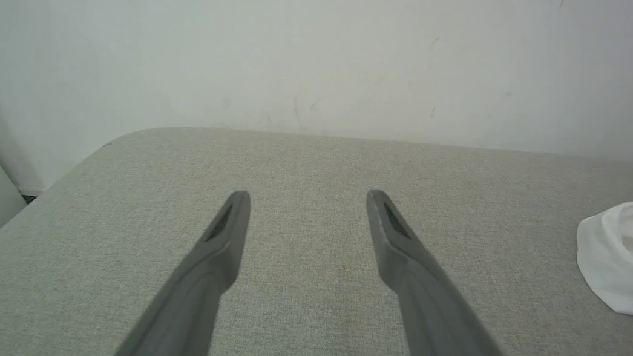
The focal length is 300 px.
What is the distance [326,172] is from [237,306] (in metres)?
0.180

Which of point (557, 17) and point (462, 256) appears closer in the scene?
point (462, 256)

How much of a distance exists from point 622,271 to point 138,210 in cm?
42.3

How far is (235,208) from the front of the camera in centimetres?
9.2

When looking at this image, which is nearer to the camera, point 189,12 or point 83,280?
point 83,280

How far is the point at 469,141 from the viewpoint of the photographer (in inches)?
23.25

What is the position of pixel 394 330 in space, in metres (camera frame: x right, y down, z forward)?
(0.054, 0.105, 0.212)

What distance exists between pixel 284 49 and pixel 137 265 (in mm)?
411

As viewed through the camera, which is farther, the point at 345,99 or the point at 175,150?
the point at 345,99

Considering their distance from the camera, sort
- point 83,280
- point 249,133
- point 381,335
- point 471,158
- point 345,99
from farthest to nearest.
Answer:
point 345,99
point 249,133
point 471,158
point 83,280
point 381,335

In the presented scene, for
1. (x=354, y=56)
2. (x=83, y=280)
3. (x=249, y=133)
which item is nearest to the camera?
(x=83, y=280)

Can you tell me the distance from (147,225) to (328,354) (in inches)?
8.12

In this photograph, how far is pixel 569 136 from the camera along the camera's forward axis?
559mm

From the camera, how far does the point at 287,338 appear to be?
20.8 centimetres

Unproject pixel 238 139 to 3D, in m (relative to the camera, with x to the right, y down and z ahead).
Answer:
(-0.114, -0.056, 0.436)

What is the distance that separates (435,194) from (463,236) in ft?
0.202

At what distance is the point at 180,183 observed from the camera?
34.6 cm

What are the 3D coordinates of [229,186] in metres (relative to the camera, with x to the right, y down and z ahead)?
(-0.098, 0.009, 0.337)

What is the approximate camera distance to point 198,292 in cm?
6.6

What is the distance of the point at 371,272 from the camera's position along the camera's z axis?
0.805 feet

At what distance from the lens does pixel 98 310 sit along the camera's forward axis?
22.7 cm

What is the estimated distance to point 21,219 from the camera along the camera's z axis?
0.316m

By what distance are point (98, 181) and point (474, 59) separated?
0.590 meters
